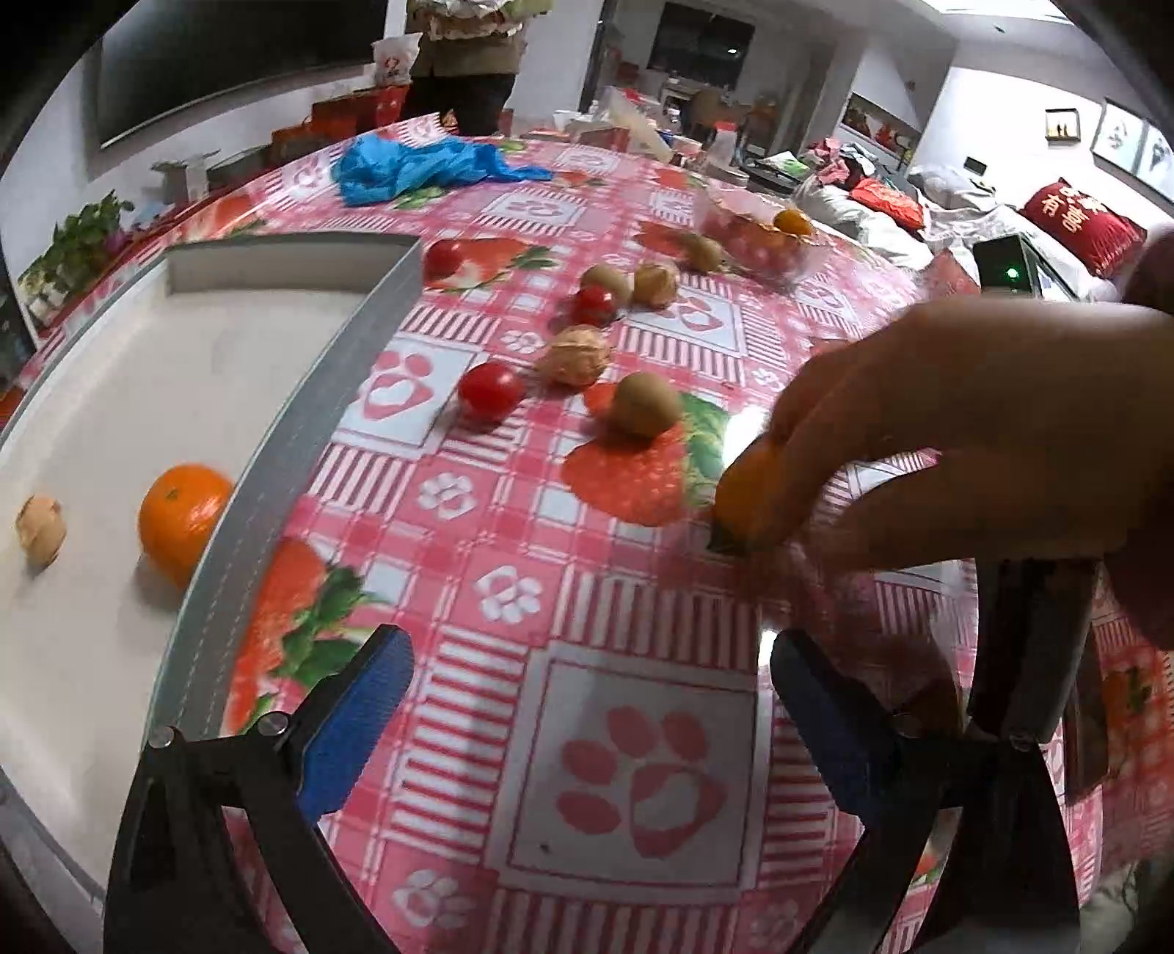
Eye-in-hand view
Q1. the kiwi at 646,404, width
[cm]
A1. Roughly 2.7 cm

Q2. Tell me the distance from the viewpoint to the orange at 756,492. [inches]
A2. Roughly 5.8 in

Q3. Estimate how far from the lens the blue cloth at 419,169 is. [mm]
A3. Roughly 301 mm

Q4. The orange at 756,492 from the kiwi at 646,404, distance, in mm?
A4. Roughly 53 mm

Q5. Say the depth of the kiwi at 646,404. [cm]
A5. Roughly 16.8 cm

